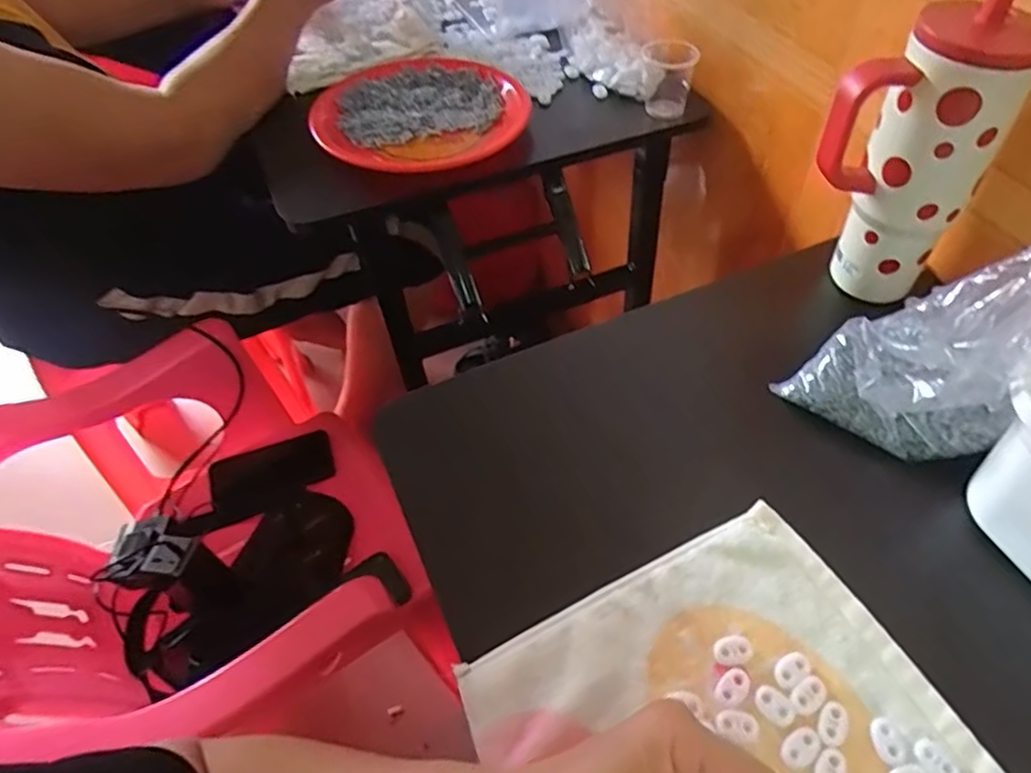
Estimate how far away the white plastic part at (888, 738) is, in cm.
33.9
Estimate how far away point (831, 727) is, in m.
0.342
